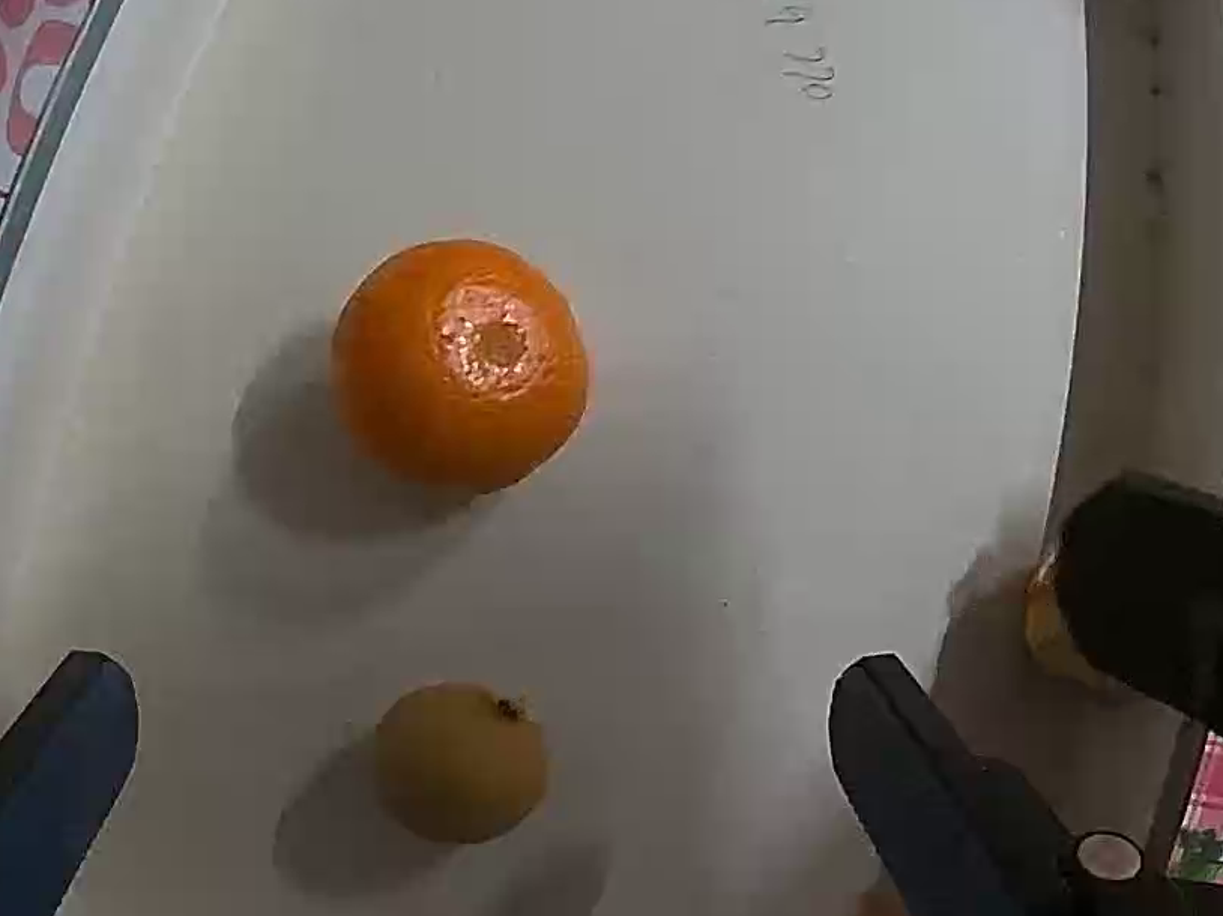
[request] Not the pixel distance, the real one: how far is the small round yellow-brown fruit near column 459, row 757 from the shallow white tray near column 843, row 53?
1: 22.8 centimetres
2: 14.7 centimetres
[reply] 2
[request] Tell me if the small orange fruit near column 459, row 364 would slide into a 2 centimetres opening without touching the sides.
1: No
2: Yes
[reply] 1
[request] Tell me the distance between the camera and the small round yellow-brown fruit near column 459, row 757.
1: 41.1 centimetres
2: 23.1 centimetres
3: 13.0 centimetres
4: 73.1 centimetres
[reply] 3
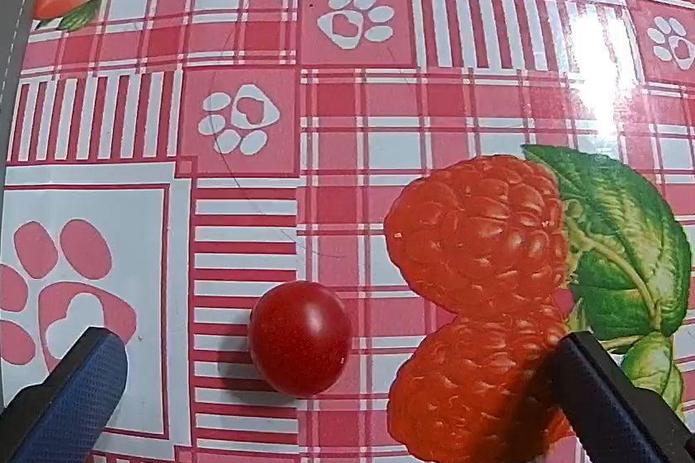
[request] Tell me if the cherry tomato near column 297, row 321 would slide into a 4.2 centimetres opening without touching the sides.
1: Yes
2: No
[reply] 1
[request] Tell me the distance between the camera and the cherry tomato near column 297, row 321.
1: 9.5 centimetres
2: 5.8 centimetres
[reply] 1
